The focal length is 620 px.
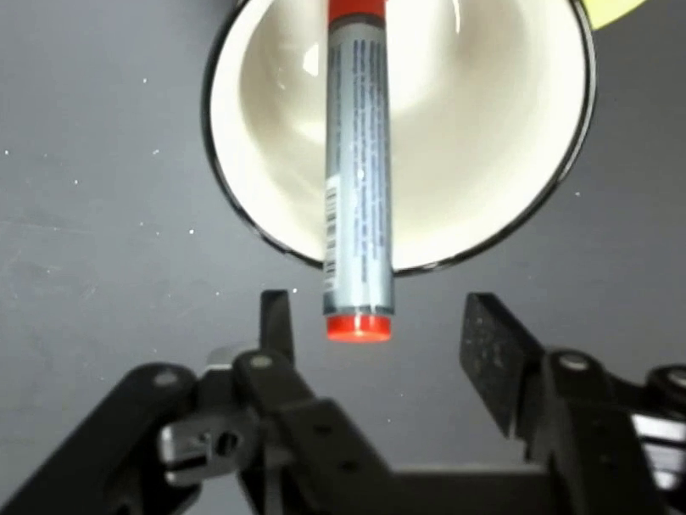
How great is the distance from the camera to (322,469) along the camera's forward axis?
8.7 centimetres

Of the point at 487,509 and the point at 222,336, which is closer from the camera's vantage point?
the point at 487,509

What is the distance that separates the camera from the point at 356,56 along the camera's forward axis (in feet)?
0.595

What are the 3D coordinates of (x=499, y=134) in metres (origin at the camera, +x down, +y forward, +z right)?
(-0.035, 0.182, 0.043)

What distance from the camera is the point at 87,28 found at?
21.9 cm

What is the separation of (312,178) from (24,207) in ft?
0.485

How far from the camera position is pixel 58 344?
304 mm

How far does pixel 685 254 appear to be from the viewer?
0.307 metres

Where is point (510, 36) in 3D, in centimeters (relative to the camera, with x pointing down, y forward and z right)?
(-5.9, 17.3, 4.4)

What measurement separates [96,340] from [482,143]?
0.217m

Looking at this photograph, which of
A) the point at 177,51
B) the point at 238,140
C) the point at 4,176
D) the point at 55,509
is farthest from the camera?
the point at 4,176

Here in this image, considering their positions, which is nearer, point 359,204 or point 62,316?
point 359,204

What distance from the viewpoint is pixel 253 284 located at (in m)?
0.294

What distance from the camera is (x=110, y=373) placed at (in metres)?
0.319

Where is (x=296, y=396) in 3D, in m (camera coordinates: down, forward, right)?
(0.025, 0.110, -0.008)

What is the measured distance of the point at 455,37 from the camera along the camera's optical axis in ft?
0.640

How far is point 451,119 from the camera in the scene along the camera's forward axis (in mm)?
195

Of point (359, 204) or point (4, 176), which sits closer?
point (359, 204)

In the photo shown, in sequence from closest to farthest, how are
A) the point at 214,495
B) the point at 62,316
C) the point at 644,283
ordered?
the point at 62,316 < the point at 644,283 < the point at 214,495

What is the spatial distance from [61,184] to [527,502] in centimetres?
22.7

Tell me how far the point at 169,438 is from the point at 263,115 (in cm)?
10.3

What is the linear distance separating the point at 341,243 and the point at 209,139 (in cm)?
4.5

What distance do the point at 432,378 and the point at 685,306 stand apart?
126mm
